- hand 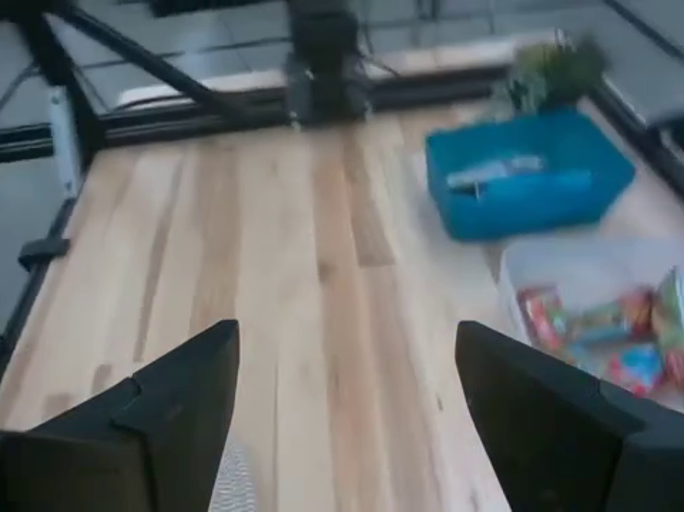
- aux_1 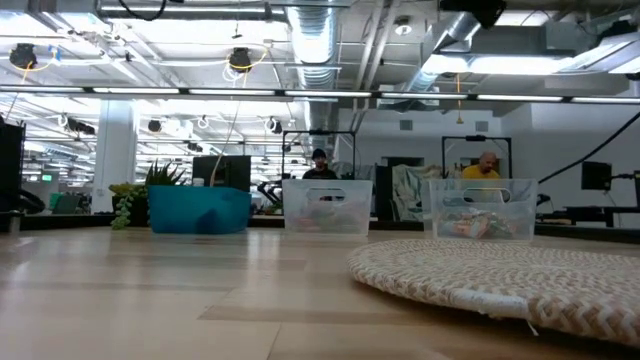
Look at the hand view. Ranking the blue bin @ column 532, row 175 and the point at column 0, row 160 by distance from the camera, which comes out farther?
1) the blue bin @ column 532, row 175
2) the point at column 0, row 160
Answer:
2
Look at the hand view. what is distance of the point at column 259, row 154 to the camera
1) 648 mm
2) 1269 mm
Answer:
1
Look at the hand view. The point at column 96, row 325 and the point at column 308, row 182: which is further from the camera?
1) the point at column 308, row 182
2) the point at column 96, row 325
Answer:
1
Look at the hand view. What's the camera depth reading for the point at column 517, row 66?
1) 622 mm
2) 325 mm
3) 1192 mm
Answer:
1
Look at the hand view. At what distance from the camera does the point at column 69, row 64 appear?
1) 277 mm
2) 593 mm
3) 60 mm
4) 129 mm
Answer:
2
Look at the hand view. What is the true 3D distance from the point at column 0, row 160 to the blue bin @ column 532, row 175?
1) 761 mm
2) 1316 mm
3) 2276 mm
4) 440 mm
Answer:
1
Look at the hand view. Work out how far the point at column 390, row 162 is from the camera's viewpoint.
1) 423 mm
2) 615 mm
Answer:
2
